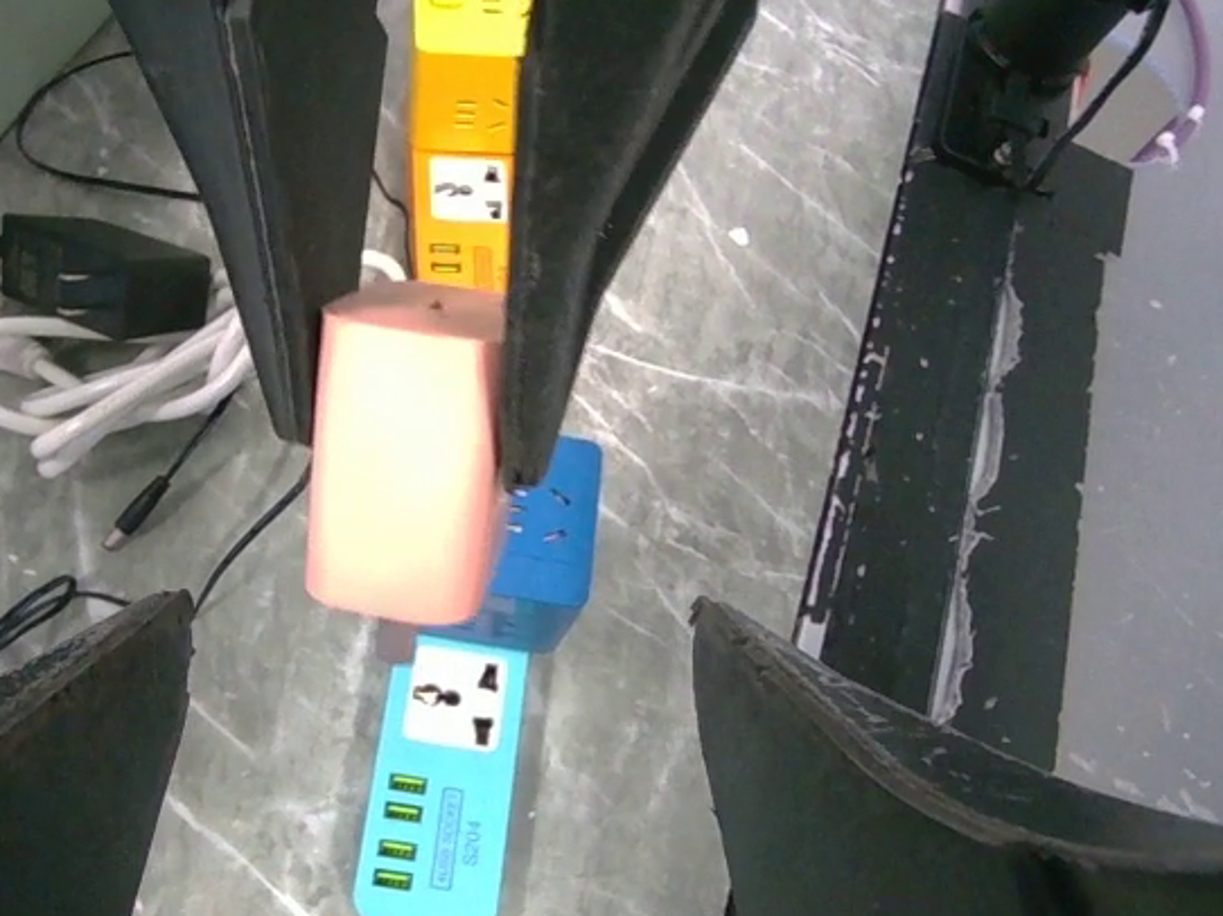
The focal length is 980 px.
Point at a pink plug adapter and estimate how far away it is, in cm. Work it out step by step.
Pixel: (409, 501)
Edge pixels: (315, 447), (495, 459)
Span in the image = sqrt((495 - 315)**2 + (459 - 447)**2) = 180 px
Actual span ~ 2.4 cm
Depth = focal length * actual span / span in the image = 980 * 2.4 / 180 = 13.1 cm
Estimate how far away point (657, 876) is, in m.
0.368
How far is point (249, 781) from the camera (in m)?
0.358
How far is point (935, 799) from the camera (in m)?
0.071
